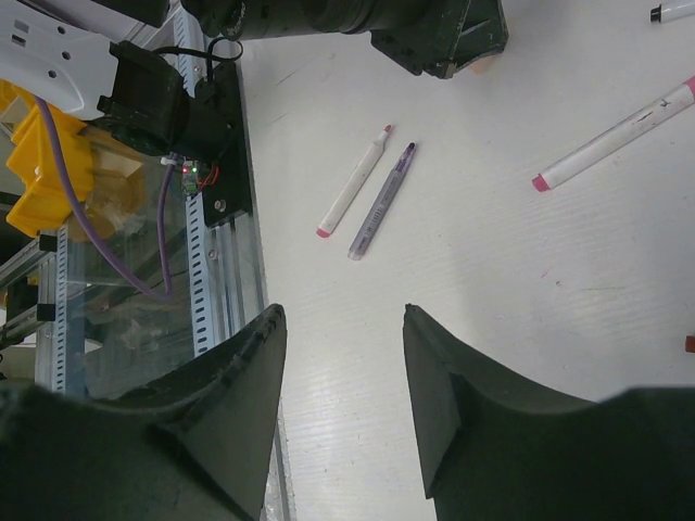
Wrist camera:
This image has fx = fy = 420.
The scene depth at pixel (430, 255) is 12.6 inches.
The estimated depth of pixel (201, 137) from the camera is 17.6 inches.
In this photo, of pixel (326, 224) and pixel (546, 291), the one closer to the camera is pixel (546, 291).
The scene depth at pixel (526, 144) is 11.4 inches.
In the real scene, pixel (604, 67) and pixel (496, 295) are separated by 6.3 inches, point to point.
The range from the camera to pixel (604, 67) is 10.5 inches.
Pixel (496, 295) is at a depth of 11.3 inches.
